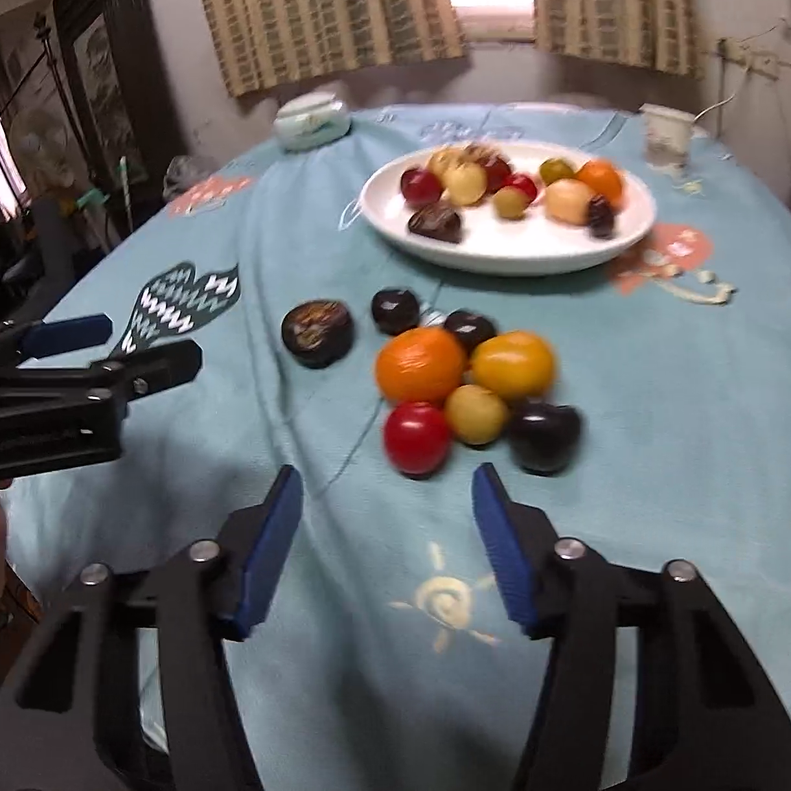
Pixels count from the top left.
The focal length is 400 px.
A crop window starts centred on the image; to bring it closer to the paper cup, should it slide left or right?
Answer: right
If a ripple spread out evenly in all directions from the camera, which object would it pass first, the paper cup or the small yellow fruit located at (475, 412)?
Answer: the small yellow fruit
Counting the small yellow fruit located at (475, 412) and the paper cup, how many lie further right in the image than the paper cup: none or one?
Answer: none
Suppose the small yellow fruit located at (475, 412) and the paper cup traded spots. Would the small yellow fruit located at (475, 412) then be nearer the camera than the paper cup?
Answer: no
